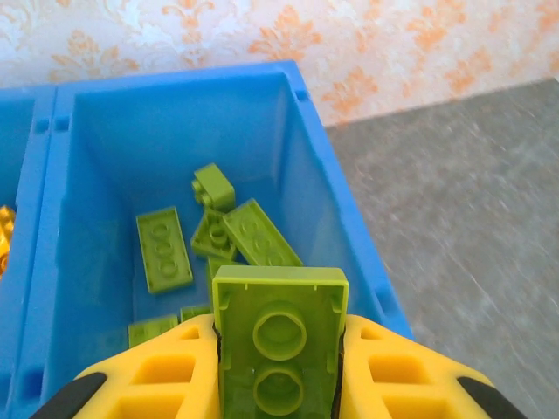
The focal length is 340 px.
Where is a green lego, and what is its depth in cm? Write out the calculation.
Position in the image: (162, 242)
Edges: (142, 255), (184, 245)
Apparent size = √((184 - 142)² + (255 - 245)²) = 43 px
True size ≈ 3.2 cm
Depth = focal length × true size / apparent size = 340 × 3.2 / 43 = 25.3 cm
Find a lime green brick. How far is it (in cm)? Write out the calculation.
Position in the image: (255, 235)
Edges: (243, 255), (277, 229)
Apparent size = √((277 - 243)² + (255 - 229)²) = 43 px
True size ≈ 3.2 cm
Depth = focal length × true size / apparent size = 340 × 3.2 / 43 = 25.3 cm
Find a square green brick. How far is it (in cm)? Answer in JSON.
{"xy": [214, 192], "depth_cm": 26.3}
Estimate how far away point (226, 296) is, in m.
0.079
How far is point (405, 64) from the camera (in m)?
0.331
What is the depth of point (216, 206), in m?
0.265
